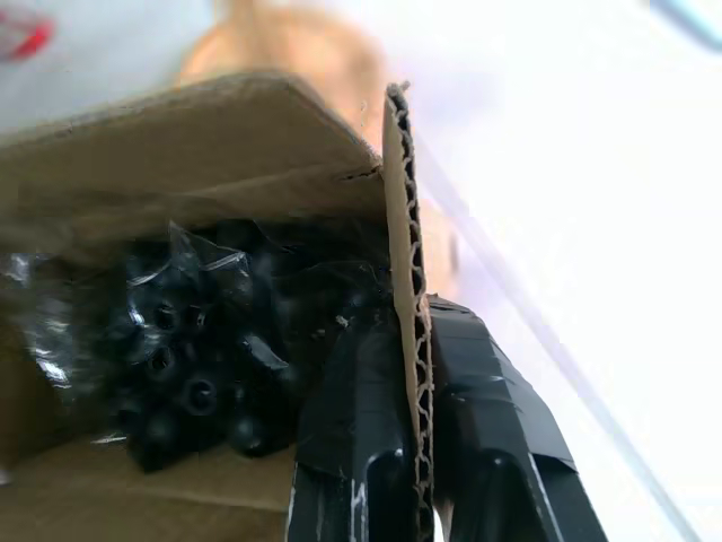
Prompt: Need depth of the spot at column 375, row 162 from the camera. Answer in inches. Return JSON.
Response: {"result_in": 3.5}

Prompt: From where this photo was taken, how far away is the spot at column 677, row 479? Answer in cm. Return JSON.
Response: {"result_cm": 20.5}

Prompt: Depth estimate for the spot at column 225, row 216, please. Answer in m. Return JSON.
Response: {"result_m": 0.120}

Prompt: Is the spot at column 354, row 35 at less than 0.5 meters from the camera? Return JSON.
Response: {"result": true}

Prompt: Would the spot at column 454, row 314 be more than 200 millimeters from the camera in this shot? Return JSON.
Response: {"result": false}

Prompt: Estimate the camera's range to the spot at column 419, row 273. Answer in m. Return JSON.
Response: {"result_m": 0.062}

